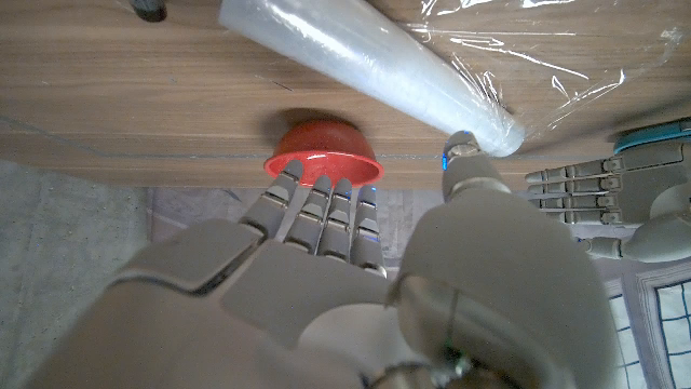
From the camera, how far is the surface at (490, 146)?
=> 27.3cm
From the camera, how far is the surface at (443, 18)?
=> 17.0cm
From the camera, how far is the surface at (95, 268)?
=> 64.0cm
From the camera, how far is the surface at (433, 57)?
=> 18.5cm
